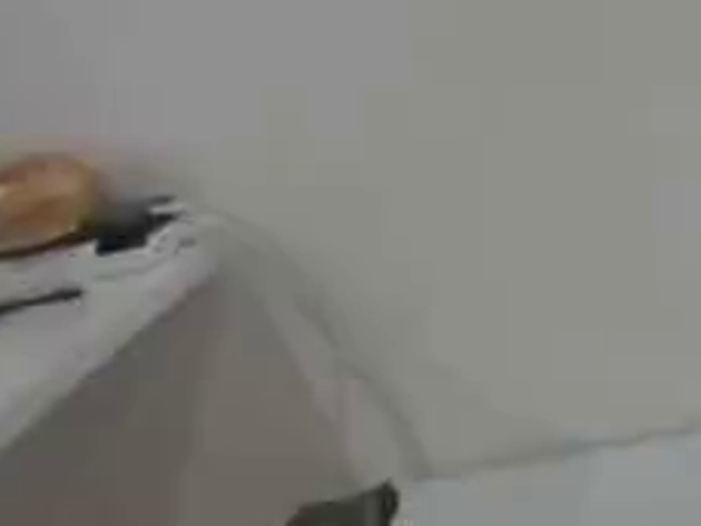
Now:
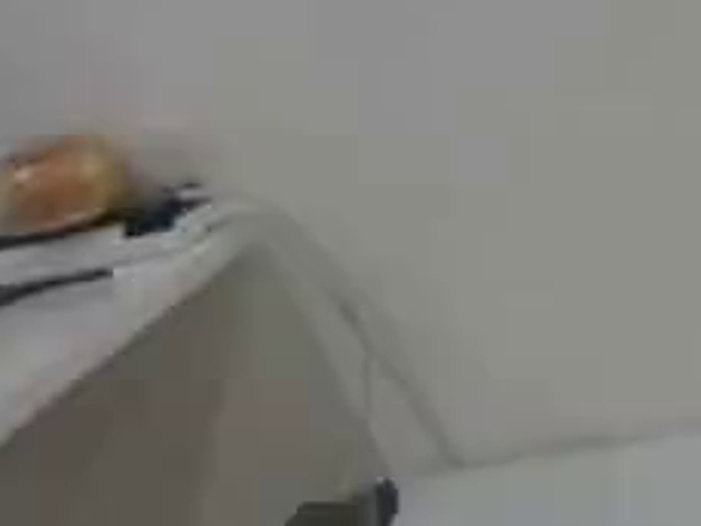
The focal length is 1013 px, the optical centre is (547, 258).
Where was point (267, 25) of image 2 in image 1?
[237, 41]
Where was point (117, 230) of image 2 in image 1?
[90, 246]
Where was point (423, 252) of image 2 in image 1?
[395, 263]
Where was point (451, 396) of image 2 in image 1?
[424, 404]
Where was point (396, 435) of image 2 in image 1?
[369, 443]
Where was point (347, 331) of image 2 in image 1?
[320, 342]
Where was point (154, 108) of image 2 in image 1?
[124, 122]
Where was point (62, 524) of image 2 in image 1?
out of view
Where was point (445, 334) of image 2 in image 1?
[417, 344]
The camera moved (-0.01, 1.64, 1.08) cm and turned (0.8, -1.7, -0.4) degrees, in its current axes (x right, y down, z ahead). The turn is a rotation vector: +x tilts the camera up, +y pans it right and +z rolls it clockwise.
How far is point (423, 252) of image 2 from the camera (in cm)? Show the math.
In image 1: (395, 263)
Lens distortion: small
With the camera's turn undone = (395, 263) rotated by (-0.8, 1.7, 0.4) degrees = (426, 276)
Parallax in y = 276 - 252 = 24 px
Pixels from centre = 276 - 258 = 18 px
Depth = (focal length · move down - pixels from centre · move ahead) / parallax = (1013 · 1.64 - 18 · 1.08) / 24 = (1661.32 - 19.44) / 24 = 1641.88 / 24 = 68.4 cm
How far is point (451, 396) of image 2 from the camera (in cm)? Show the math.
In image 1: (424, 404)
Lens distortion: small
With the camera's turn undone = (424, 404) rotated by (-0.8, 1.7, 0.4) degrees = (453, 417)
Parallax in y = 417 - 396 = 21 px
Pixels from centre = 417 - 258 = 159 px
Depth = (focal length · move down - pixels from centre · move ahead) / parallax = (1013 · 1.64 - 159 · 1.08) / 21 = (1661.32 - 171.72) / 21 = 1489.6 / 21 = 70.9 cm
